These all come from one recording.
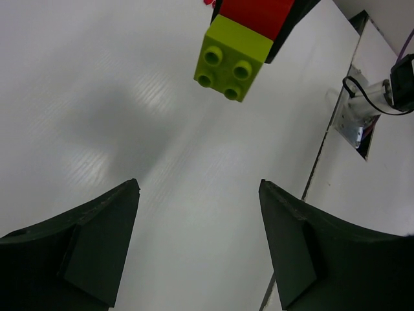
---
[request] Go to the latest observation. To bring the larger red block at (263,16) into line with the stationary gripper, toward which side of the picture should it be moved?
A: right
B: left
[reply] B
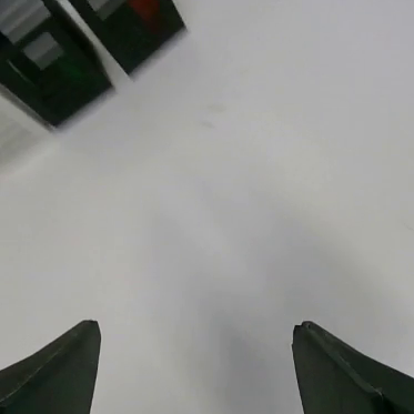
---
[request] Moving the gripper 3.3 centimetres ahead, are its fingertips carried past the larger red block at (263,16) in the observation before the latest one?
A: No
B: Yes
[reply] A
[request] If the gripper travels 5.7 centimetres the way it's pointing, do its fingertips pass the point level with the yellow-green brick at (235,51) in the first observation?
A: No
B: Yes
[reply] B
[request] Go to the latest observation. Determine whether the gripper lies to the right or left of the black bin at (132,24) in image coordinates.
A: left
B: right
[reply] B
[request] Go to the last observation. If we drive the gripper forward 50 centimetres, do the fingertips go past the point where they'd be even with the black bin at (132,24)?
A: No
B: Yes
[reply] B
